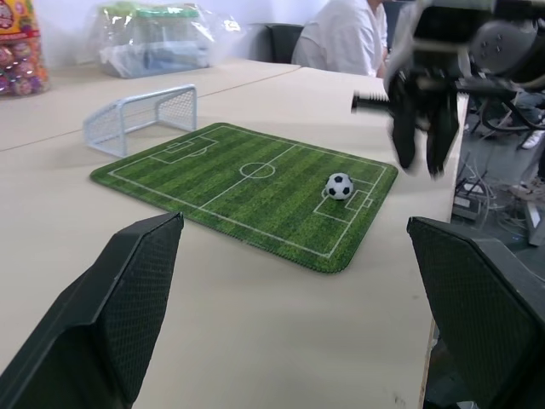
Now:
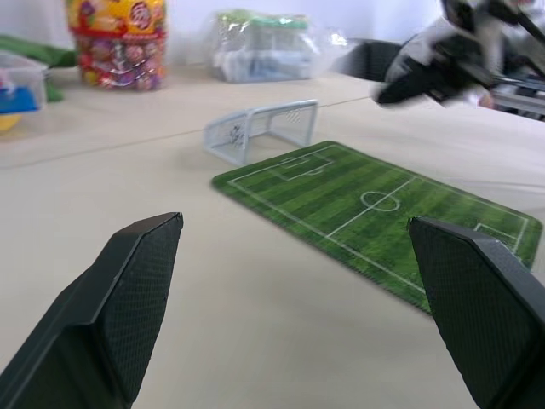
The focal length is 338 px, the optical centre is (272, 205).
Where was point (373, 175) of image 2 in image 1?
[255, 148]
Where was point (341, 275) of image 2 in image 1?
[209, 239]
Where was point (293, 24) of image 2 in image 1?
[183, 13]
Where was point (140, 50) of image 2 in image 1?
[8, 51]
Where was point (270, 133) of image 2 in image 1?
[160, 122]
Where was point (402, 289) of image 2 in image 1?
[262, 241]
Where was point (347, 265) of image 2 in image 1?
[214, 229]
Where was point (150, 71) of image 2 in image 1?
[27, 73]
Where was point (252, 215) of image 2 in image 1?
[129, 200]
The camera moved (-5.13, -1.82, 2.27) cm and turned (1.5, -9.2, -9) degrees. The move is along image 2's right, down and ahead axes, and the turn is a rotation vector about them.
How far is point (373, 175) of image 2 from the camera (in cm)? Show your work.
Match in image 1: (255, 148)
Lens distortion: small
Without the rotation = (255, 148) rotated by (-1.5, 9.2, 9) degrees = (318, 159)
Disparity in x = 318 - 373 = -55 px
Pixels from centre = 318 - 272 = 46 px
Depth = (focal length * move right - pixels from centre * move ahead) / disparity = (338 * (-5.13) - 46 * 2.27) / (-55) = (-1733.94 - 104.42) / (-55) = -1838.36 / (-55) = 33.4 cm
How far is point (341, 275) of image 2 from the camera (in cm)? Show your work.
Match in image 1: (209, 239)
Lens distortion: small
Without the rotation = (209, 239) rotated by (-1.5, 9.2, 9) degrees = (259, 241)
Disparity in x = 259 - 341 = -82 px
Pixels from centre = 259 - 272 = -13 px
Depth = (focal length * move right - pixels from centre * move ahead) / disparity = (338 * (-5.13) - (-13) * 2.27) / (-82) = (-1733.94 - (-29.51)) / (-82) = -1704.43 / (-82) = 20.8 cm
